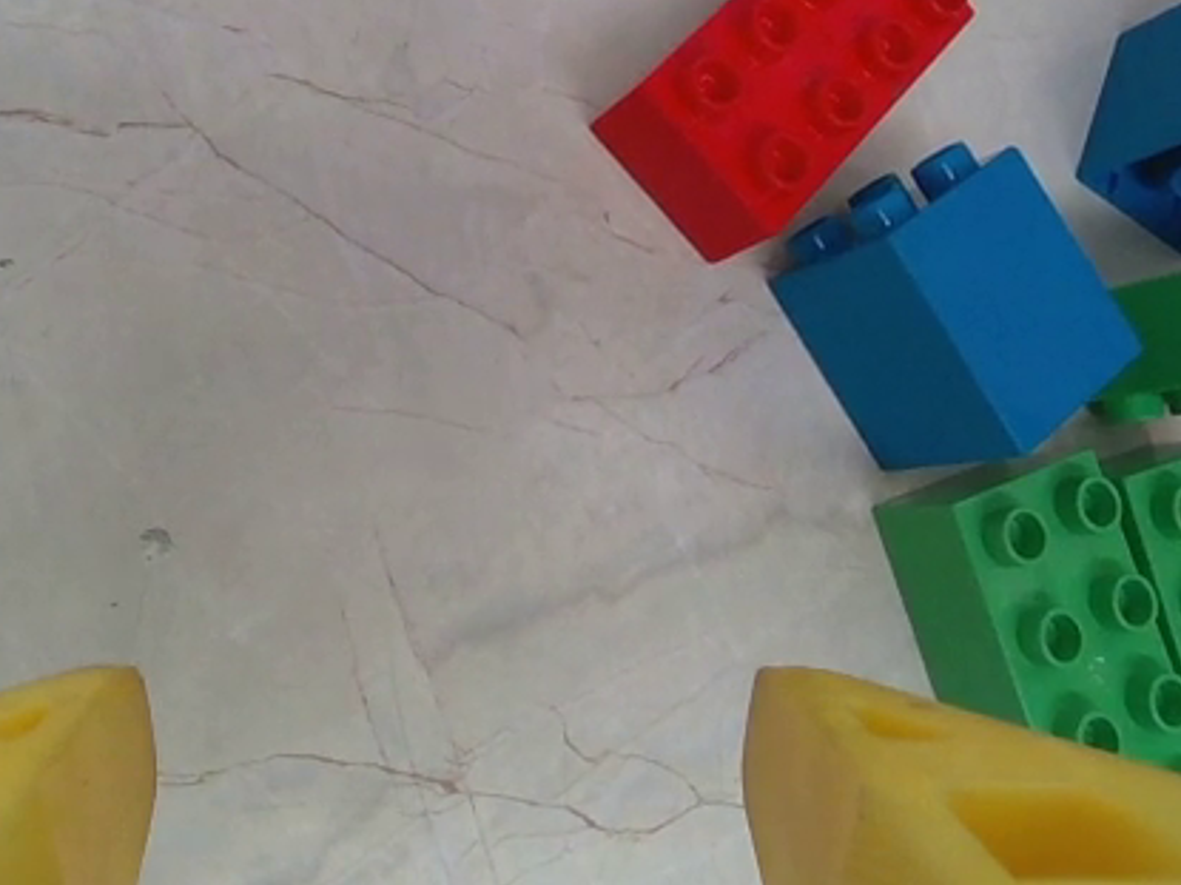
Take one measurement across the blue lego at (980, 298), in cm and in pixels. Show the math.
True size ~ 4.3 cm
Edge pixels: (835, 389), (1074, 240)
Apparent size = sqrt((1074 - 835)**2 + (389 - 240)**2) = 282 px
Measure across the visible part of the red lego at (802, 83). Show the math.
True size ~ 3.1 cm
Edge pixels: (728, 3), (857, 143)
Apparent size = sqrt((857 - 728)**2 + (143 - 3)**2) = 190 px
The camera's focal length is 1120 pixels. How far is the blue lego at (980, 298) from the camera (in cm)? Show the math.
Distance = focal length * true size / apparent size = 1120 * 4.3 / 282 = 17.1 cm
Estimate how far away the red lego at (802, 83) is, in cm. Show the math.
Distance = focal length * true size / apparent size = 1120 * 3.1 / 190 = 18.3 cm
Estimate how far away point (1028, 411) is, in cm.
16.4
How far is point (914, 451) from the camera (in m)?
0.182
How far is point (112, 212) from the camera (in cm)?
16.1
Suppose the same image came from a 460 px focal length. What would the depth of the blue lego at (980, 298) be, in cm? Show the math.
Distance = focal length * true size / apparent size = 460 * 4.3 / 282 = 7.0 cm
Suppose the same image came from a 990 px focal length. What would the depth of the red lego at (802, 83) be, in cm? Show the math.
Distance = focal length * true size / apparent size = 990 * 3.1 / 190 = 16.2 cm
